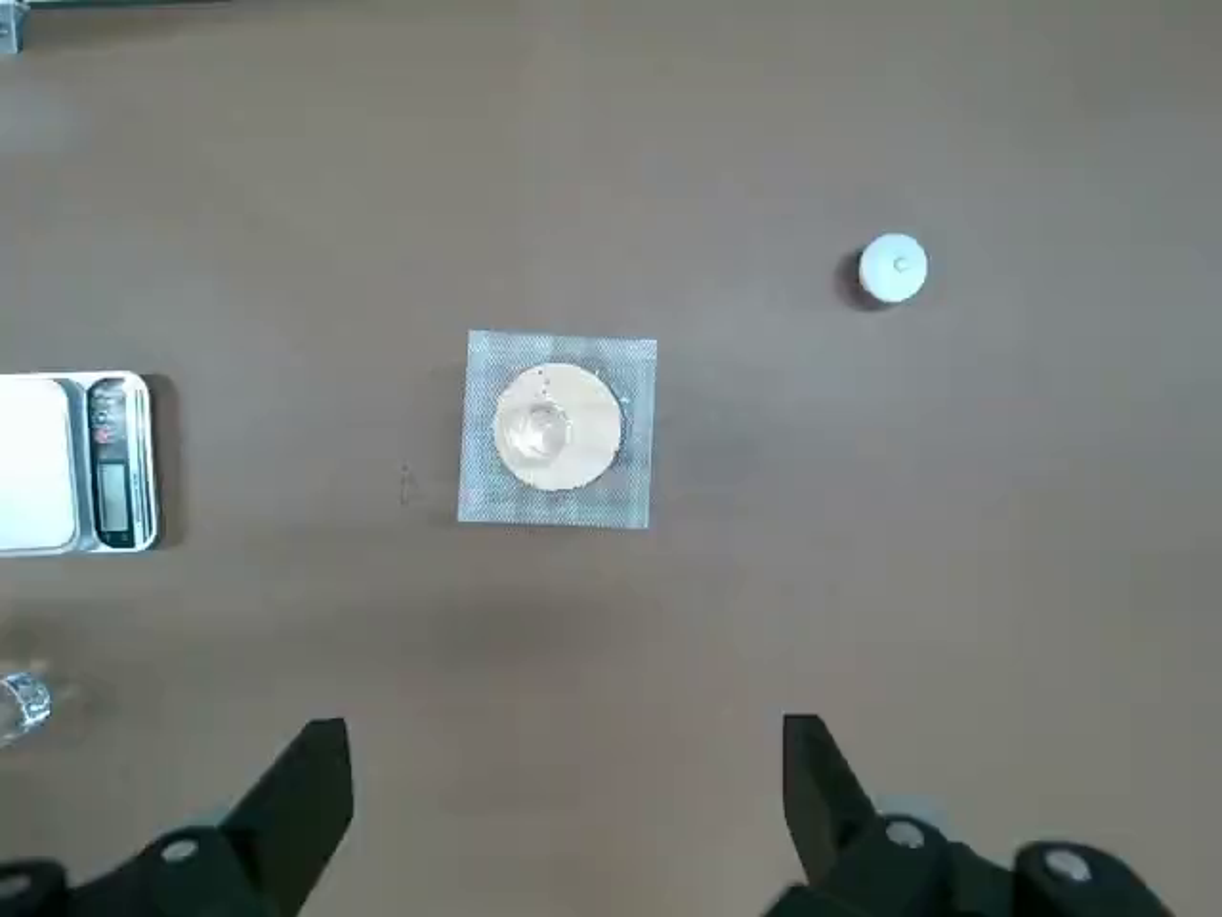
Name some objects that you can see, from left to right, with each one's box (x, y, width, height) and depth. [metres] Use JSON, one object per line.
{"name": "white digital scale", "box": [0, 371, 158, 187], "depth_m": 0.589}
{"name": "wire mesh square", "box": [456, 331, 201, 198], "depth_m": 0.491}
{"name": "round beige disc", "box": [495, 363, 127, 128], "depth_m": 0.477}
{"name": "white round cap", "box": [859, 233, 69, 71], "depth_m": 0.565}

